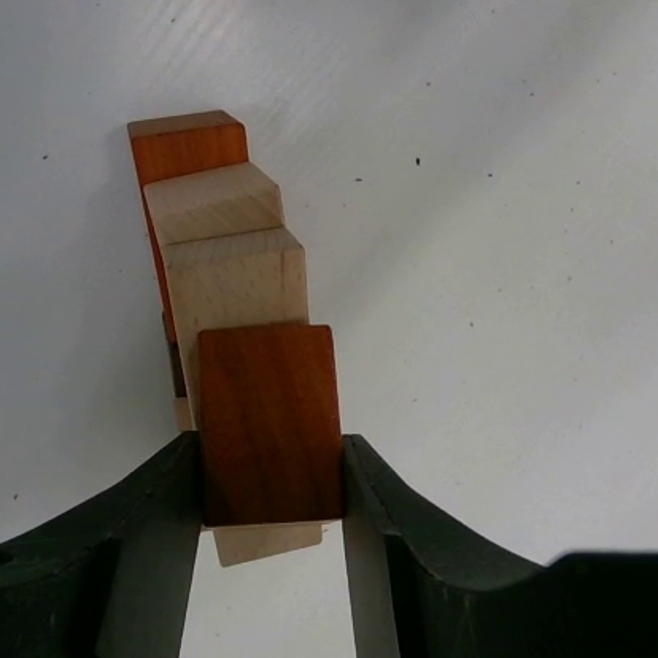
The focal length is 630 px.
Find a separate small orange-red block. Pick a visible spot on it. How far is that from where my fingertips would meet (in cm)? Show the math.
Where the fingertips would meet: at (270, 446), depth ~ 14.9 cm
Separate small orange-red block: at (269, 379), depth ~ 13.4 cm
Ahead = object depth - fingertip depth = 13.4 - 14.9 = -1.5 cm
Right of the fingertips ~ 0.0 cm
Down from the fingertips ~ -1.6 cm
Straight-line distance = sqrt(ahead**2 + right**2 + down**2) = sqrt((-1.5)**2 + 0.0**2 + (-1.6)**2) = 2.2 cm
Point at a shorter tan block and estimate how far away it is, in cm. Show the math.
Position in the image: (240, 544)
Opposite edges: (217, 547), (322, 539)
Size in pixels = sqrt((322 - 217)**2 + (547 - 539)**2) = 105 px
Real size ~ 2.9 cm
Depth = focal length * real size / size in pixels = 630 * 2.9 / 105 = 17.4 cm
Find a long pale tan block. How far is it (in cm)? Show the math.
Position in the image: (229, 199)
Opposite edges: (151, 216), (279, 191)
Size in pixels = sqrt((279 - 151)**2 + (216 - 191)**2) = 130 px
Real size ~ 2.9 cm
Depth = focal length * real size / size in pixels = 630 * 2.9 / 130 = 14.1 cm
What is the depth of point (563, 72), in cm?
20.7
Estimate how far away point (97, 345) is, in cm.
21.0
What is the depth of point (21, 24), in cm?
16.2
